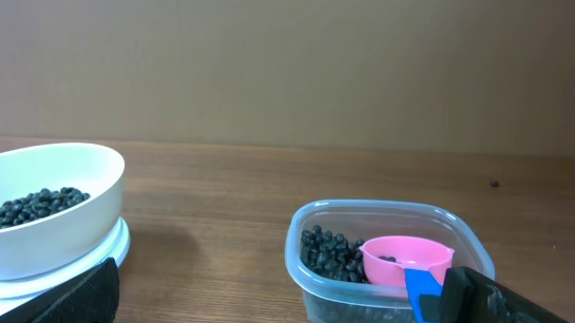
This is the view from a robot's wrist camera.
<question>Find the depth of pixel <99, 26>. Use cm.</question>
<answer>56.9 cm</answer>
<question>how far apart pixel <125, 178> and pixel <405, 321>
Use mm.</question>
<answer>437 mm</answer>
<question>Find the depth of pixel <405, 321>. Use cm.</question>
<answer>25.6 cm</answer>
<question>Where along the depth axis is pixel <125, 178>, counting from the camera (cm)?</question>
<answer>51.9 cm</answer>
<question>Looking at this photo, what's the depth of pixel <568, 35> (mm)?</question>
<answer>532 mm</answer>
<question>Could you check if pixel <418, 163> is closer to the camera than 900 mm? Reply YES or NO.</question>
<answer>YES</answer>
